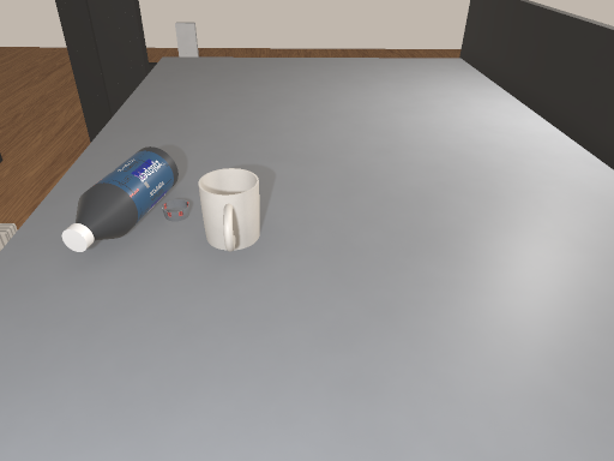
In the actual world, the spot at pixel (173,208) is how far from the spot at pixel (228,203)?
around 0.15 metres
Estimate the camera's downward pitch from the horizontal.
around 33°
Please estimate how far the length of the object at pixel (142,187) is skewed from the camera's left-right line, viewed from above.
around 77°
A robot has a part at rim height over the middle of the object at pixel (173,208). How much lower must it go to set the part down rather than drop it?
around 0.01 metres
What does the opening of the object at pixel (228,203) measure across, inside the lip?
around 0.07 metres
